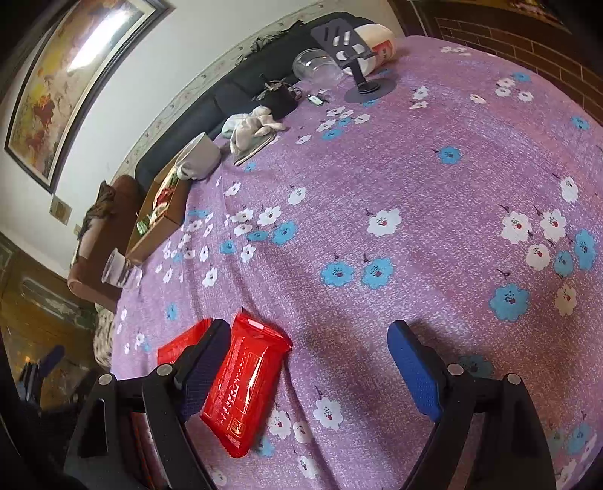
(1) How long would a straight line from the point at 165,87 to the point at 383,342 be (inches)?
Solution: 69.1 in.
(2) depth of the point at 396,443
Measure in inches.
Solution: 3.6 in.
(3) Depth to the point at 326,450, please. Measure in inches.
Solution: 4.2 in.
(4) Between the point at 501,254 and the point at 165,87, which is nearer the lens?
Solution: The point at 501,254.
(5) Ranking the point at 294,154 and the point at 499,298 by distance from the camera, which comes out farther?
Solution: The point at 294,154.
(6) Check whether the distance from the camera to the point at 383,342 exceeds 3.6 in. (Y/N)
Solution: Y.
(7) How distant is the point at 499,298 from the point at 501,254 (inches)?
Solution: 1.1 in.
